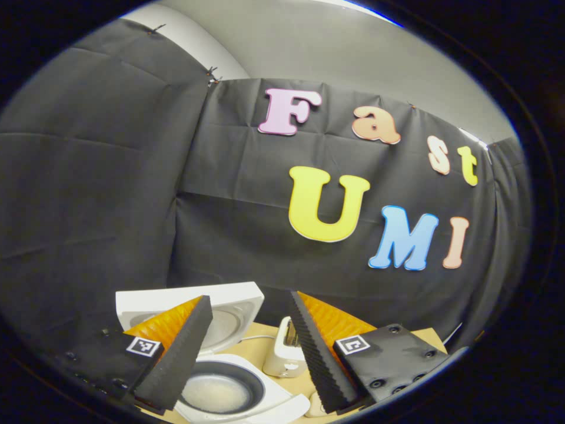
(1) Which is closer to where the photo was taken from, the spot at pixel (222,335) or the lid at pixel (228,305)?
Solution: The lid at pixel (228,305) sits closer.
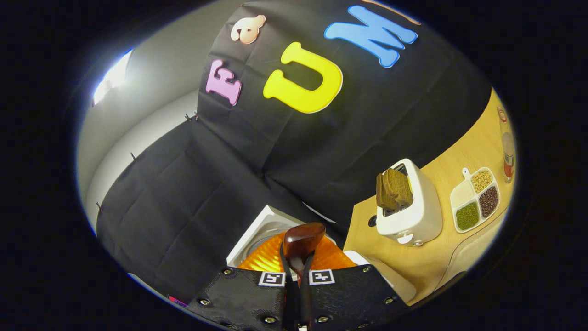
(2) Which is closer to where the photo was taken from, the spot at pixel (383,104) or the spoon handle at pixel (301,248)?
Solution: The spoon handle at pixel (301,248) sits closer.
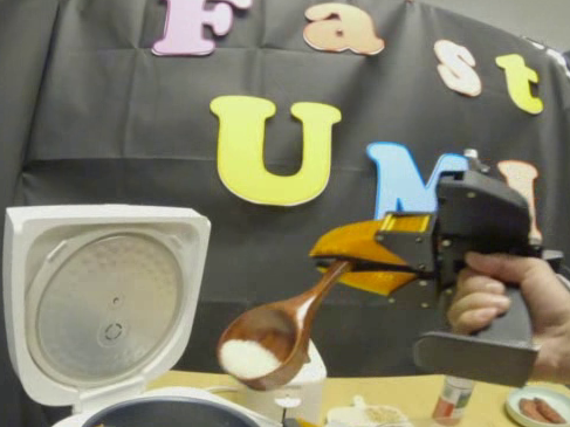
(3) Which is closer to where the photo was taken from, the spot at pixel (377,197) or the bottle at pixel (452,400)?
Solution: The bottle at pixel (452,400) sits closer.
